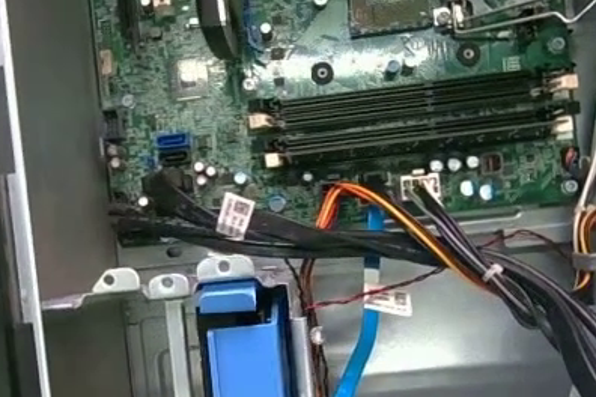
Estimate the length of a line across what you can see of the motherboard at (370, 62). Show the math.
Physical size ≈ 24.7 cm
Edges: (98, 62), (571, 62)
Apparent size = 571 - 98 = 473 px
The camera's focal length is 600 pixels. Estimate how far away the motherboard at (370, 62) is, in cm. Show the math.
Depth = focal length * physical size / apparent size = 600 * 24.7 / 473 = 31.3 cm
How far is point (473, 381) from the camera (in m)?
0.332
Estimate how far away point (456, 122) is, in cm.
30.2
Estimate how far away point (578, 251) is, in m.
0.291
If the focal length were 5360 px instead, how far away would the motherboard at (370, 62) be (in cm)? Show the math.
Depth = focal length * physical size / apparent size = 5360 * 24.7 / 473 = 279.9 cm
